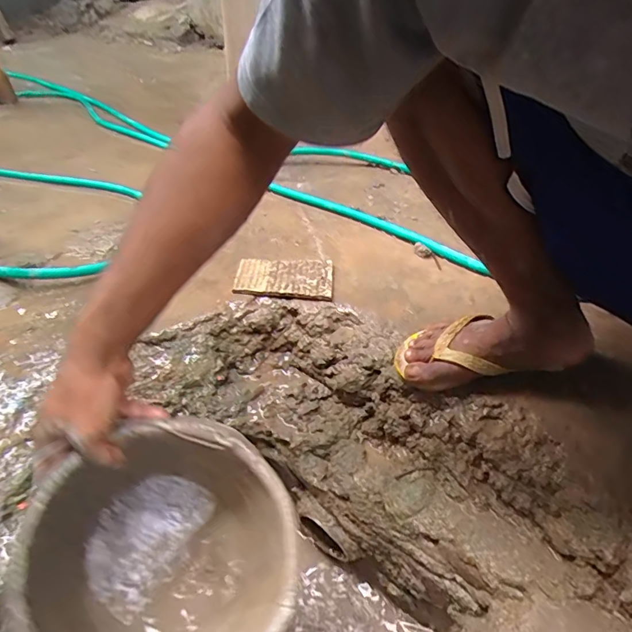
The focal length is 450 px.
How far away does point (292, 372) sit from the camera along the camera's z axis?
2.329 ft

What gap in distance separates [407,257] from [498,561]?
50.0 centimetres

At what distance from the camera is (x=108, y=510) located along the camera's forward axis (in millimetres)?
511

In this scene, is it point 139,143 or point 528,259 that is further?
point 139,143

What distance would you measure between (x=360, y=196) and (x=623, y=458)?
0.708m

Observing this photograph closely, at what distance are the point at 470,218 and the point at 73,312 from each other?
1.951ft

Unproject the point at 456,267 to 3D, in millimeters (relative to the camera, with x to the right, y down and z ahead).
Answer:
(243, -84, 781)

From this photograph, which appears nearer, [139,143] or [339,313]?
[339,313]

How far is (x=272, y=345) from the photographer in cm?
72.4

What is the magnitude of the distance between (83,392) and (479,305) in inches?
21.76

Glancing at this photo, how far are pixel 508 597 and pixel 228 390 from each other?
43.1cm

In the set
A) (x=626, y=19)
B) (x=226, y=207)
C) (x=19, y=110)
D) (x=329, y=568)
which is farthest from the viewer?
(x=19, y=110)

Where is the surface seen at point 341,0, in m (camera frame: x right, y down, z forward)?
(0.014, -0.173, 0.248)

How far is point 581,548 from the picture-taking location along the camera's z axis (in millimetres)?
447

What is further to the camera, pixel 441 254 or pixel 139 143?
pixel 139 143

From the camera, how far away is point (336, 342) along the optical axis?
26.63 inches

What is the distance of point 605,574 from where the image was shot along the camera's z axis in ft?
1.425

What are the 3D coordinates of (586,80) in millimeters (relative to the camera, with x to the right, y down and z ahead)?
(130, -113, 217)

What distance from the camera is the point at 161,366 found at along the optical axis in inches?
25.65

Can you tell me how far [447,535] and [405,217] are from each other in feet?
2.001

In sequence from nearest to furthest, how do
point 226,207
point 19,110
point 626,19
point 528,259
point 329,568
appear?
point 626,19, point 226,207, point 528,259, point 329,568, point 19,110

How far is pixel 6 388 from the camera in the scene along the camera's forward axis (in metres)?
0.585

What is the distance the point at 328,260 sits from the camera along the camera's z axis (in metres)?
0.791
